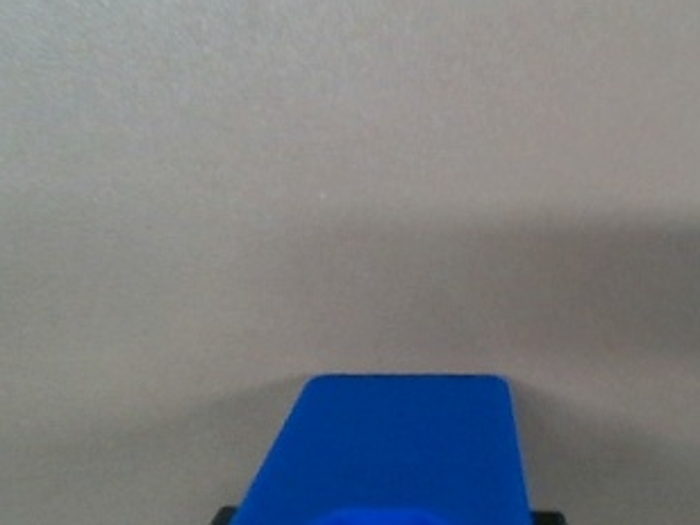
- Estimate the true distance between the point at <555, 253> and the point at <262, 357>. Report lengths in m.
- approx 0.068 m
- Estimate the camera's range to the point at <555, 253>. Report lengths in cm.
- 18.5 cm, roughly.
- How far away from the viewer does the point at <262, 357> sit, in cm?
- Somewhere near 19.7 cm.
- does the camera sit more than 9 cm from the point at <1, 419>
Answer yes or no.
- Yes
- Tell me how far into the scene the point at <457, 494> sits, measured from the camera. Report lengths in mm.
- The depth is 136 mm.
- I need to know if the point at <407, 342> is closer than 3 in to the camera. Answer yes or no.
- No
